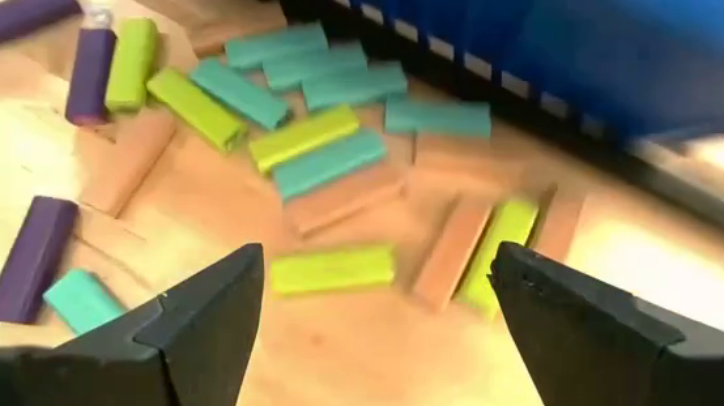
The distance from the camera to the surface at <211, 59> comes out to 29.7 cm.
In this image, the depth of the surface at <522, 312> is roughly 9.5 cm.
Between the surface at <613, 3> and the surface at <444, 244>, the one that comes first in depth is the surface at <613, 3>.
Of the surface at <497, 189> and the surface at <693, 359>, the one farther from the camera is the surface at <497, 189>.
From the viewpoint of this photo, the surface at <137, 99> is 28.1 cm away.
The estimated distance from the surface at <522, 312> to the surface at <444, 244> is 16.7 cm.
